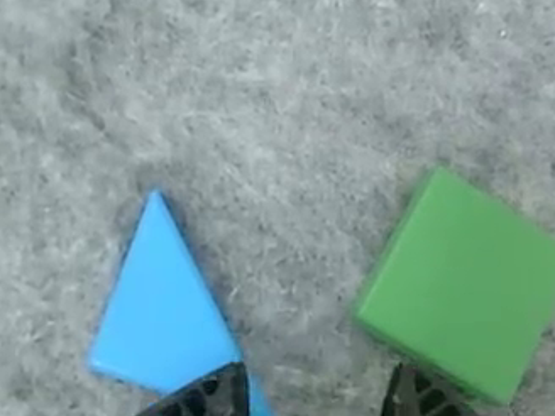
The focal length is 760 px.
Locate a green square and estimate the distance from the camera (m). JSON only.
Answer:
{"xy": [469, 283], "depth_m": 0.148}

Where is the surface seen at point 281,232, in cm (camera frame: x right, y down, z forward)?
(0.1, 0.5, 15.3)

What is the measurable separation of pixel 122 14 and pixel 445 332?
0.291 feet

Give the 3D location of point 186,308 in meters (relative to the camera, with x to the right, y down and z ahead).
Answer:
(-0.016, 0.018, 0.138)

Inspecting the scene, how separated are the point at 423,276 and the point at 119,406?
0.205 feet

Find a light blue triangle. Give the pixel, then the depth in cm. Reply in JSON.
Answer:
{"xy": [158, 320], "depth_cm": 13.7}

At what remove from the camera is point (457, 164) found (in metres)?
0.164

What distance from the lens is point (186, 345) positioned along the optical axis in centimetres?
13.7

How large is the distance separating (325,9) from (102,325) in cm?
8.1

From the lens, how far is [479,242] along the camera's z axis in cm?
15.1

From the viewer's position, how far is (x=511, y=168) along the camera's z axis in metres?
0.167

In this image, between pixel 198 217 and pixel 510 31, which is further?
pixel 510 31

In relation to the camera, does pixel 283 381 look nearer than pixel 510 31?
Yes

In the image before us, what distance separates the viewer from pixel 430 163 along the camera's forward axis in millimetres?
163

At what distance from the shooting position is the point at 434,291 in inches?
5.77

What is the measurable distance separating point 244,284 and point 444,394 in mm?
46

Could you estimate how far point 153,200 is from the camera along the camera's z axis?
0.141m

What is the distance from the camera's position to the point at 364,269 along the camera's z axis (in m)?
0.155
